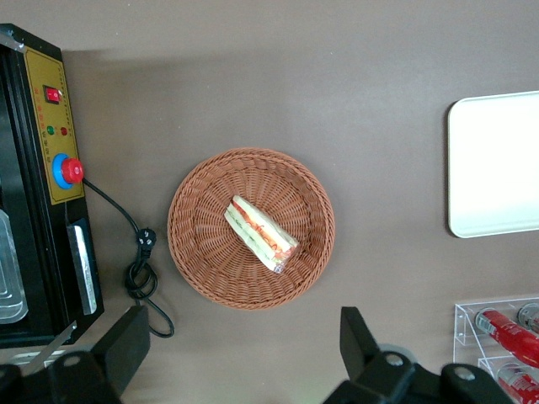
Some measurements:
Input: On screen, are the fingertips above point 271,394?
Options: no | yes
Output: yes
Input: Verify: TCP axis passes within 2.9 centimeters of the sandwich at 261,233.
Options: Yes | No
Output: No
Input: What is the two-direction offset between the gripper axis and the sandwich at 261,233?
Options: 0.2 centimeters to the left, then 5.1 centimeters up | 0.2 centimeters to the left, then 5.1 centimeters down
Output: 0.2 centimeters to the left, then 5.1 centimeters down
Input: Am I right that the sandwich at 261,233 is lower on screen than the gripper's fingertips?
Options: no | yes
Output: no
